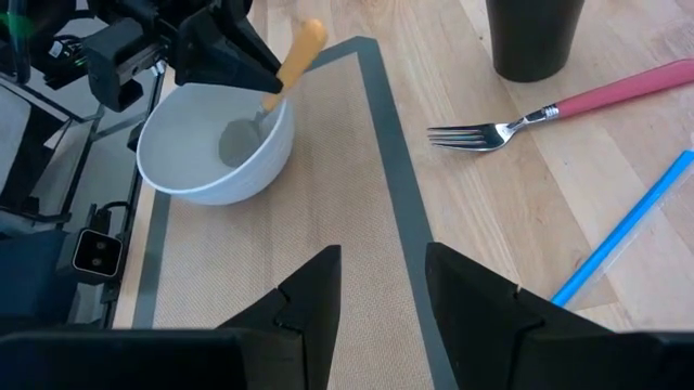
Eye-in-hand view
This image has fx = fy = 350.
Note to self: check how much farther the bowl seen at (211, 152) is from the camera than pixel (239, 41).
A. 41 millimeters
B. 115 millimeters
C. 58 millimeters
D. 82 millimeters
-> B. 115 millimeters
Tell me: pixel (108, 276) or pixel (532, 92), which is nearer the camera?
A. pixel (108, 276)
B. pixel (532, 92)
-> B. pixel (532, 92)
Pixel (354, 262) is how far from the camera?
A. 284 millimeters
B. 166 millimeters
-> A. 284 millimeters
